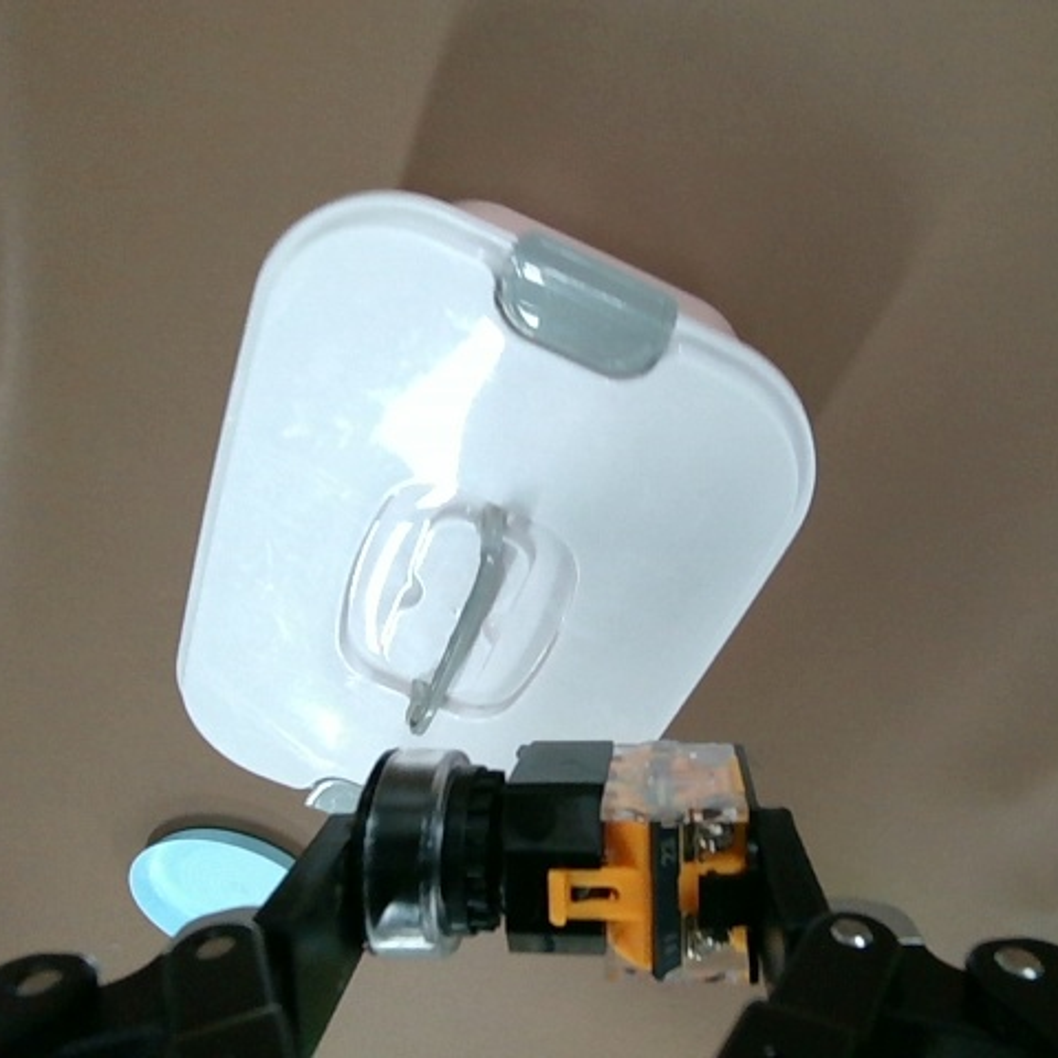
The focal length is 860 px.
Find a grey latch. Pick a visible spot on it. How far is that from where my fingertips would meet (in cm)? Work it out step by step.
Where the fingertips would meet: at (557, 843), depth ≈ 16.4 cm
Grey latch: at (571, 303), depth ≈ 31.0 cm
Ahead = object depth − fingertip depth = 31.0 − 16.4 = 14.6 cm
Right of the fingertips ≈ -0.4 cm
Down from the fingertips ≈ -14.3 cm
Straight-line distance = √(ahead² + right² + down²) = √(14.6² + (-0.4)² + (-14.3)²) = 20.4 cm
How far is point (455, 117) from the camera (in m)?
0.43
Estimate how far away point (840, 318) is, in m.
0.46
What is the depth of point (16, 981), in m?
0.10
